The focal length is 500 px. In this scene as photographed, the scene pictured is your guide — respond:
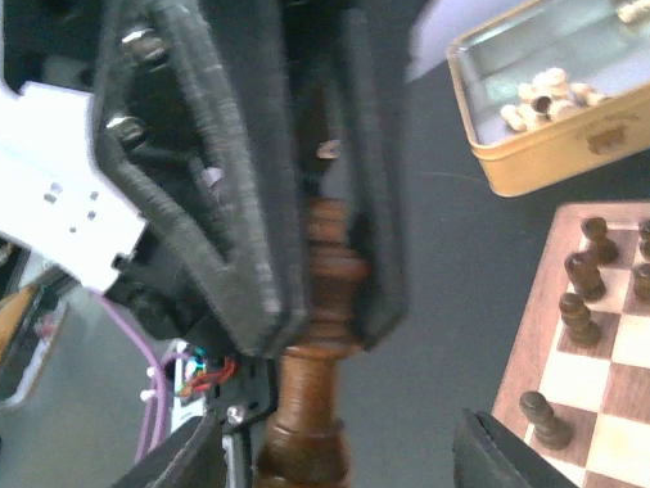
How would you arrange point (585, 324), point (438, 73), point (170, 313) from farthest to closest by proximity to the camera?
1. point (438, 73)
2. point (170, 313)
3. point (585, 324)

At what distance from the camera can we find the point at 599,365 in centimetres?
27.5

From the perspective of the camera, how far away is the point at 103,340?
2.104 ft

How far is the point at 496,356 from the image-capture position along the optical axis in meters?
0.337

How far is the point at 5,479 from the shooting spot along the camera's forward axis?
57.2 centimetres

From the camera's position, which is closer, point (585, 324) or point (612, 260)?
point (585, 324)

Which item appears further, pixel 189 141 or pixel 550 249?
pixel 550 249

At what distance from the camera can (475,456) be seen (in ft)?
0.258

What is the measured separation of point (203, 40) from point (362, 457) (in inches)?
12.77

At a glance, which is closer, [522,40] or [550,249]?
[550,249]

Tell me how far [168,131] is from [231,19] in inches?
1.63

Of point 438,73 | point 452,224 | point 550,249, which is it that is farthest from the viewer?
point 438,73

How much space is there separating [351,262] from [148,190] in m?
0.048

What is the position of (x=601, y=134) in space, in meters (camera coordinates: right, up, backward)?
(0.202, 0.080, -0.368)

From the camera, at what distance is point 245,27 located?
0.274ft

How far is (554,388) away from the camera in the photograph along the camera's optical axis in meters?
0.281

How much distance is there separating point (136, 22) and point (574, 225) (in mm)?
318

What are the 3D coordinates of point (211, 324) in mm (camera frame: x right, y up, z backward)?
(-97, -69, -426)

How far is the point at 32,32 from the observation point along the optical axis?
119 millimetres

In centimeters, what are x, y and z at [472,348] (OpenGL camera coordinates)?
(10.4, -7.4, -35.1)

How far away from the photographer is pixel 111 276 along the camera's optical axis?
0.380 m

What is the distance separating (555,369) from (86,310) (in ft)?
2.120
